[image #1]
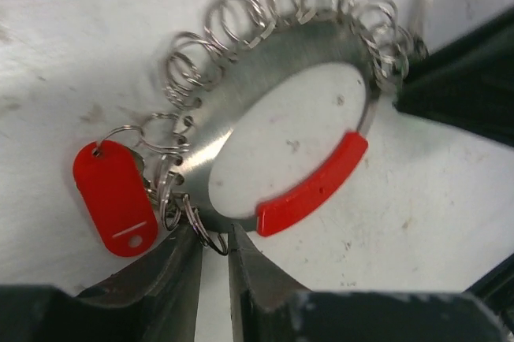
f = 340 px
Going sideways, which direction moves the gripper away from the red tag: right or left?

Right.

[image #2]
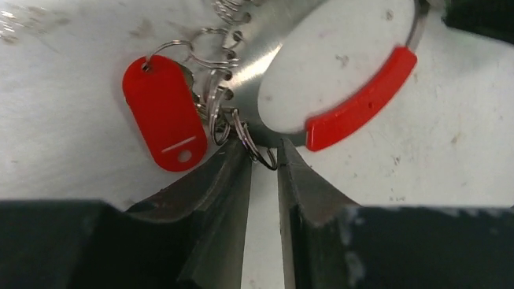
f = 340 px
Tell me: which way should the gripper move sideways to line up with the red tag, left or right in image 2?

Left.

